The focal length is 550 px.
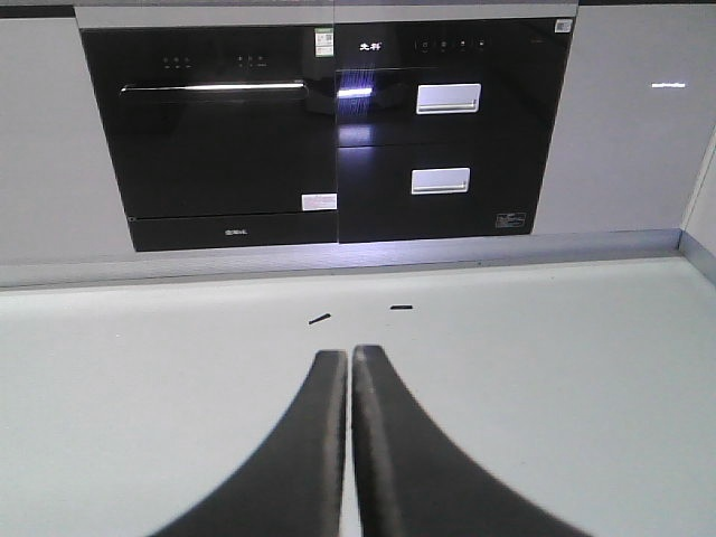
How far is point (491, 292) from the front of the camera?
1717 millimetres

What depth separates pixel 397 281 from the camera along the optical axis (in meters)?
1.760

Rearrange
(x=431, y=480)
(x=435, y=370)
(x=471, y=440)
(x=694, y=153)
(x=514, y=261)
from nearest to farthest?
1. (x=431, y=480)
2. (x=471, y=440)
3. (x=435, y=370)
4. (x=694, y=153)
5. (x=514, y=261)

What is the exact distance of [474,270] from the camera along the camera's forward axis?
1808 mm

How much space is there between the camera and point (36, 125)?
134.7cm

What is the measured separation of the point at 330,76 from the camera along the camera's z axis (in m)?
1.424

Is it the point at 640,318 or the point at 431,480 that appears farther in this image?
the point at 640,318

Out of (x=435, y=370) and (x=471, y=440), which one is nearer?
(x=471, y=440)

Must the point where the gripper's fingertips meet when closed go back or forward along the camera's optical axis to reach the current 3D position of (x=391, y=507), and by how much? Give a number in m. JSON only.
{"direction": "back", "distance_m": 0.053}

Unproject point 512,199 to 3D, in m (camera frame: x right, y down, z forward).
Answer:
(0.505, -0.137, 1.669)

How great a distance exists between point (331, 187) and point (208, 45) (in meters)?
0.497

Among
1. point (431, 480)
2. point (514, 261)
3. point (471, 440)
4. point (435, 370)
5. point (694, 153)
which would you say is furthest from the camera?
point (514, 261)

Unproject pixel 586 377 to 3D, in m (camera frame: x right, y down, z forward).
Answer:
(0.556, 0.303, 1.284)

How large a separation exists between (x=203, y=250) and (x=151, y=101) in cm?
47.1

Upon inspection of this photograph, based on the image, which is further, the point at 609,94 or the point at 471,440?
the point at 609,94

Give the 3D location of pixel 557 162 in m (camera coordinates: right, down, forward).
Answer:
(0.620, -0.240, 1.622)

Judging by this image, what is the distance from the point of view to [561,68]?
1.463 m

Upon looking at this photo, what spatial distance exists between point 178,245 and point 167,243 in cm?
7.5

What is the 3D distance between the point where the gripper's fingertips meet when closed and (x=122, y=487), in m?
1.104

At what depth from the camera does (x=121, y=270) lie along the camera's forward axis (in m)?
1.603

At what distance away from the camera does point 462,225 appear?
1.706 meters

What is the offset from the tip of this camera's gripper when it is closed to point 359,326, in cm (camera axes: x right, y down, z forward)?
(4.4, 20.0, 145.9)

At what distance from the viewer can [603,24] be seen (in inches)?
51.97

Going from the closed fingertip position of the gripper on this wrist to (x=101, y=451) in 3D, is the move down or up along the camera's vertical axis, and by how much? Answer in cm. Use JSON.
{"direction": "down", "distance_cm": 38.1}

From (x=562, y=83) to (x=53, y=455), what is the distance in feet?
4.859

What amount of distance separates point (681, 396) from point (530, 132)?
29.85 inches

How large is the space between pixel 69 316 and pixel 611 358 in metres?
1.375
